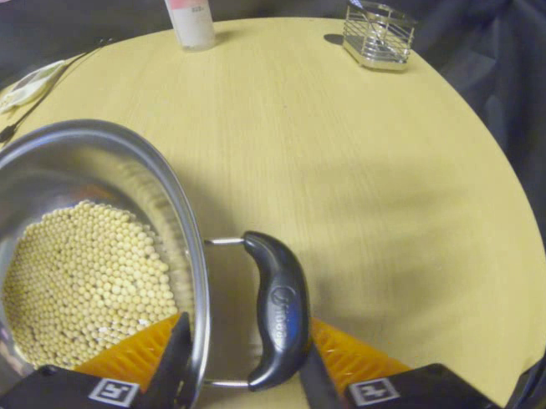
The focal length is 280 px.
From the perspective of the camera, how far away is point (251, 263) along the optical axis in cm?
17.9

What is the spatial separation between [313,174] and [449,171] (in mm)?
145

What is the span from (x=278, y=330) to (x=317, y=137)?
20.0 centimetres

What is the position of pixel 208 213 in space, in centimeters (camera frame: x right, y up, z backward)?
(-4.9, -0.8, -19.9)

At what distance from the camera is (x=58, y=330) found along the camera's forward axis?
0.14 metres

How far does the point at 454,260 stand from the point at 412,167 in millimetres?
103

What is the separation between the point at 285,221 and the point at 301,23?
1.662 ft

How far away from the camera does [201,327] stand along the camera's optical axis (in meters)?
0.09

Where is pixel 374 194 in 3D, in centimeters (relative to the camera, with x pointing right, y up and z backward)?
(8.4, 0.9, -21.0)

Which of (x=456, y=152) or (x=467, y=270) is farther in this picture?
(x=456, y=152)

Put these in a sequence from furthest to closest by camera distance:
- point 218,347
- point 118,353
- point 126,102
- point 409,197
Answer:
1. point 126,102
2. point 409,197
3. point 218,347
4. point 118,353

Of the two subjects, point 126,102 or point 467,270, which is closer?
point 467,270

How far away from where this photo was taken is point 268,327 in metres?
0.10

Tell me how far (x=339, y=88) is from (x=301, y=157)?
144 millimetres

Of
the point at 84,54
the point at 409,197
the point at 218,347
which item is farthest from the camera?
the point at 84,54

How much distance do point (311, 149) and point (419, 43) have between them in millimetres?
588

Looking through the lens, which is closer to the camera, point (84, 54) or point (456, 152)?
point (456, 152)

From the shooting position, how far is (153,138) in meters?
0.25

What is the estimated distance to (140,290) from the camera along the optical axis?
0.528ft

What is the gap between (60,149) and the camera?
15.2 cm

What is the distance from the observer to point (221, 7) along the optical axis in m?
0.41

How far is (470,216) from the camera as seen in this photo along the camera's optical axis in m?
0.20

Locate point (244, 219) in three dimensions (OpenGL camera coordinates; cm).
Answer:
(-2.1, -1.3, -19.7)
